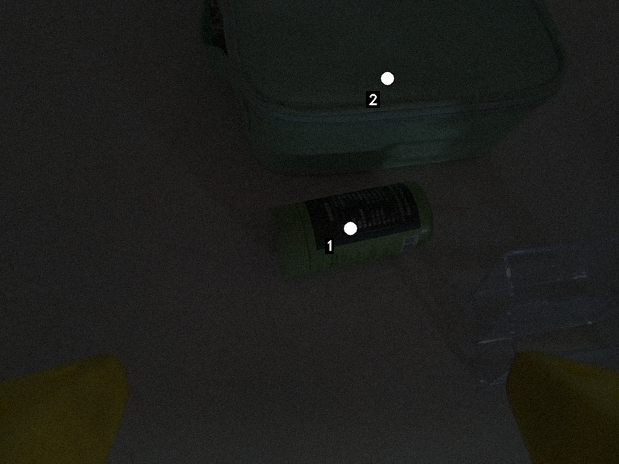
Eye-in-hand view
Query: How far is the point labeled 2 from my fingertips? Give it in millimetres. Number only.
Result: 194
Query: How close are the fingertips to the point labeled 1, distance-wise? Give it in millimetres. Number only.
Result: 158
